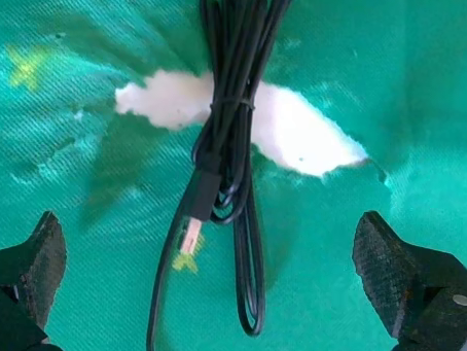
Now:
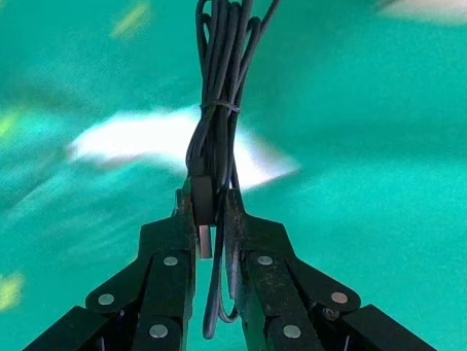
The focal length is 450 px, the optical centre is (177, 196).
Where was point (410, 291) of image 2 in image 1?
out of view
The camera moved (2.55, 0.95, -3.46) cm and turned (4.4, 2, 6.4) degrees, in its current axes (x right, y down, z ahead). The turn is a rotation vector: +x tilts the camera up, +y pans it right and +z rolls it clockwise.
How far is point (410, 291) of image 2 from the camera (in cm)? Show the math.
In image 1: out of view, so can't triangulate
Estimated depth ~ 25.5 cm
